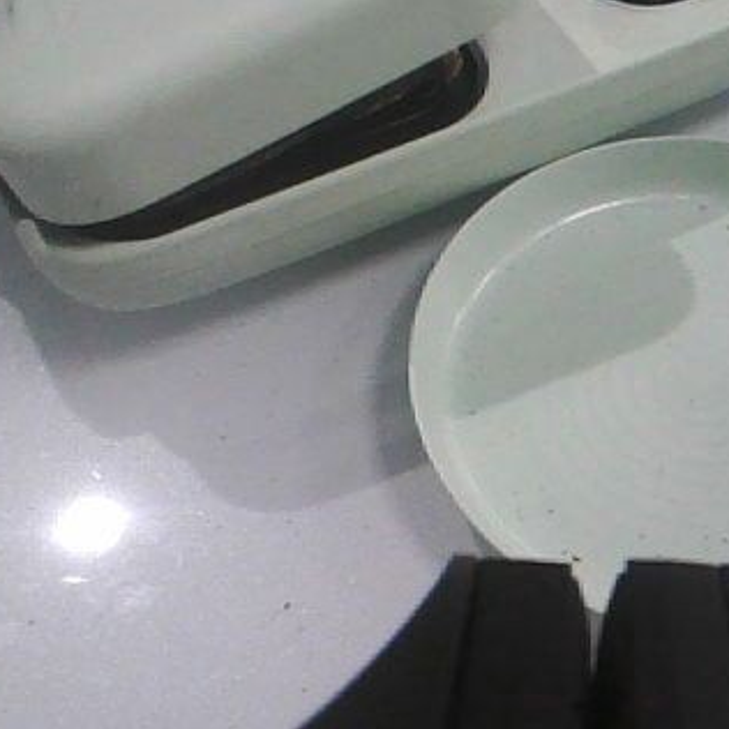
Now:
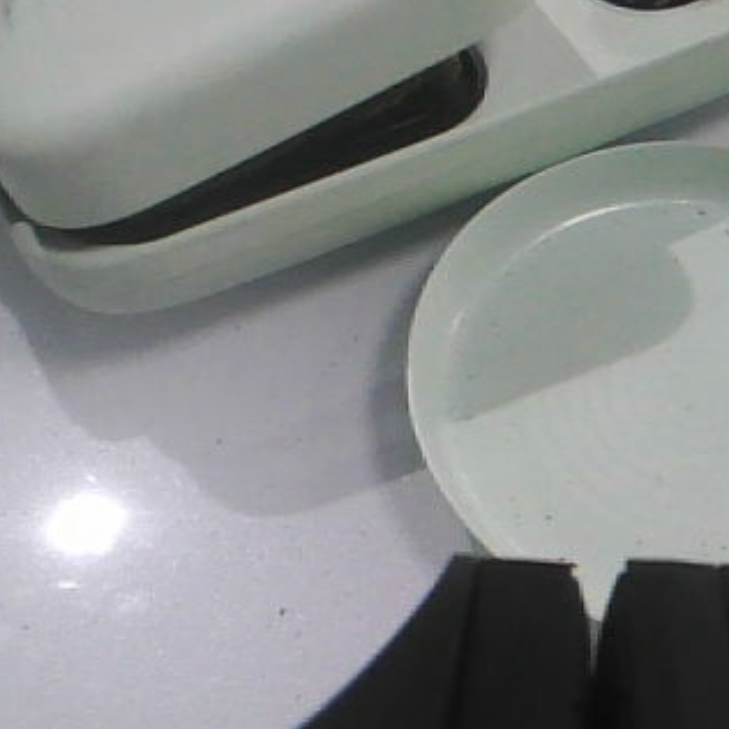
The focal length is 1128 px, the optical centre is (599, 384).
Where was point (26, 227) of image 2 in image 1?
[30, 224]
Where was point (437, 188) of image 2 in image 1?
[438, 183]
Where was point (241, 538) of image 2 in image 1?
[244, 533]
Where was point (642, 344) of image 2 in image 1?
[644, 339]
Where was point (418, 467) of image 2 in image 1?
[421, 462]
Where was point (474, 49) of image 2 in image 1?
[474, 45]
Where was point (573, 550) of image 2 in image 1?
[574, 544]
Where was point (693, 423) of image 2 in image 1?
[695, 417]
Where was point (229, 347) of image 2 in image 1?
[232, 343]
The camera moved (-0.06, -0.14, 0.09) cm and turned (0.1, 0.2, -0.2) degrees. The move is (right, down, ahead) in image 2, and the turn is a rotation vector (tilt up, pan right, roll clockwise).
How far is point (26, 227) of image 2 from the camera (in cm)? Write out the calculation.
Same point in image 1: (30, 224)
Lens distortion: small
Without the rotation = (30, 224) rotated by (-0.1, -0.2, 0.2) degrees = (26, 224)
Shift in y = 224 - 227 = -3 px, too small to triangulate
Depth by eye ≈ 31.3 cm
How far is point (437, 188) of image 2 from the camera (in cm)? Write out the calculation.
Same point in image 1: (438, 183)
Lens distortion: small
Without the rotation = (438, 183) rotated by (-0.1, -0.2, 0.2) degrees = (435, 184)
Shift in y = 184 - 188 = -4 px, too small to triangulate
Depth by eye ≈ 35.6 cm
